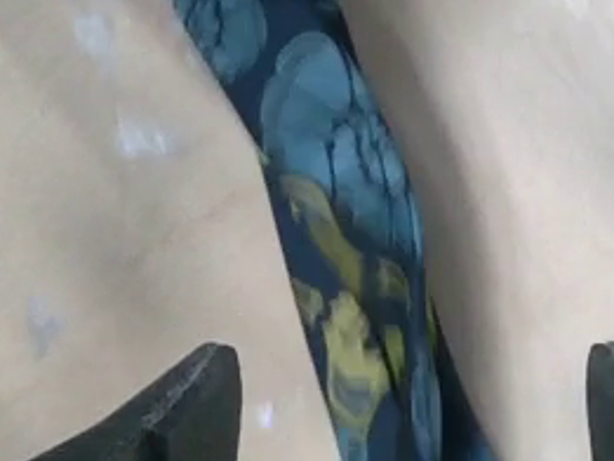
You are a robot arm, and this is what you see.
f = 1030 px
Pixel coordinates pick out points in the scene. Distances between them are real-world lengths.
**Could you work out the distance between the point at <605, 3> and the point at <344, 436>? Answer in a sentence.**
From the point at <605, 3> to the point at <344, 436> it is 123 mm.

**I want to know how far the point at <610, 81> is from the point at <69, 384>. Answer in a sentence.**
The real-world distance between the point at <610, 81> and the point at <69, 384> is approximately 187 mm.

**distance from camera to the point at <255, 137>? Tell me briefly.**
The point at <255, 137> is at a depth of 249 mm.

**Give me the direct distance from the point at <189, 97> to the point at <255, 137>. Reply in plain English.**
Straight-line distance, the point at <189, 97> to the point at <255, 137>: 51 mm.

